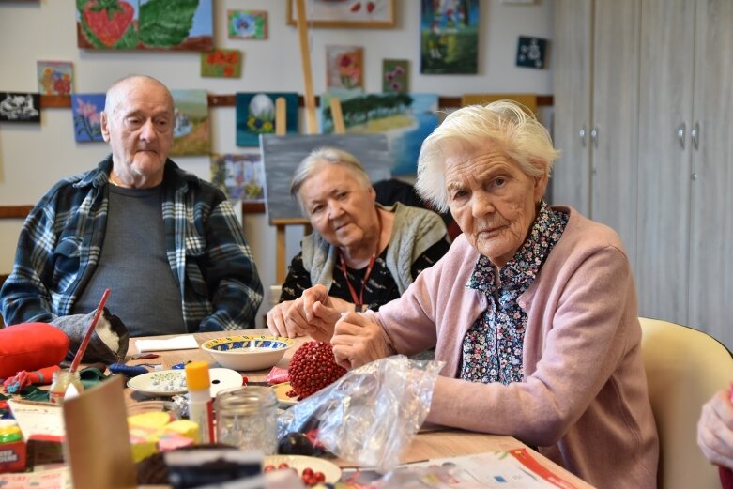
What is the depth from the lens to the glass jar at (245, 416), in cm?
107.0
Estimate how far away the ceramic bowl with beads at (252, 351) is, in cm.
173.5
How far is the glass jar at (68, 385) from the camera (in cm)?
137.4
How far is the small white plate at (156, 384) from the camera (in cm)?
152.0
